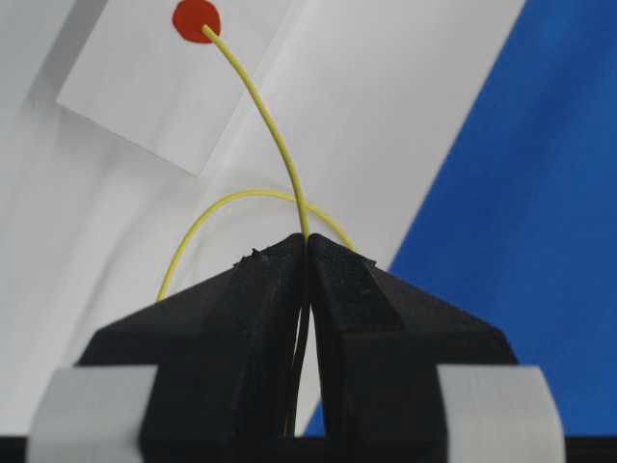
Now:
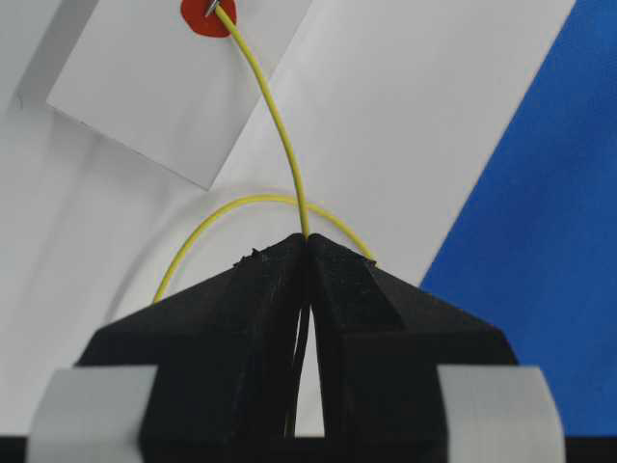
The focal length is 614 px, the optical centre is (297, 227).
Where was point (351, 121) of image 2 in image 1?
[325, 117]
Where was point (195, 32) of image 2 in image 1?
[185, 38]
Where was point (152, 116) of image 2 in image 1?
[148, 112]
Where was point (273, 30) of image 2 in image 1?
[253, 36]
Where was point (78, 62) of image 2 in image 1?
[83, 65]
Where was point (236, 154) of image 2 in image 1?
[223, 147]
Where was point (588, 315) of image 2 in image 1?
[545, 293]
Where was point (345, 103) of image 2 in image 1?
[319, 101]
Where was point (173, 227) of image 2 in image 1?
[166, 211]
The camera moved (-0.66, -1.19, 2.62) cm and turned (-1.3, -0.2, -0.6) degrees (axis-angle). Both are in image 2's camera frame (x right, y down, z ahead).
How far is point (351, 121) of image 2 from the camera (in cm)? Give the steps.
Same point in image 1: (325, 117)
Lens distortion: small
With the camera's turn undone = (325, 117) rotated by (1.3, 0.2, 0.6) degrees = (329, 103)
Shift in x = 329 - 351 = -22 px
Pixels from centre = 329 - 297 = 32 px
Depth = (focal length × move right - pixels from centre × move ahead) / shift = (614 × (-0.66) - 32 × 2.62) / (-22) = (-405.24 - 83.84) / (-22) = -489.08 / (-22) = 22.2 cm
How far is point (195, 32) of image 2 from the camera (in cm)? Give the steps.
Same point in image 1: (185, 38)
Lens distortion: small
With the camera's turn undone = (185, 38) rotated by (1.3, 0.2, 0.6) degrees = (188, 22)
Shift in y = 22 - 32 = -10 px
Pixels from centre = 22 - 227 = -205 px
Depth = (focal length × move down - pixels from centre × move ahead) / shift = (614 × (-1.19) - (-205) × 2.62) / (-10) = (-730.66 - (-537.1)) / (-10) = -193.56 / (-10) = 19.4 cm
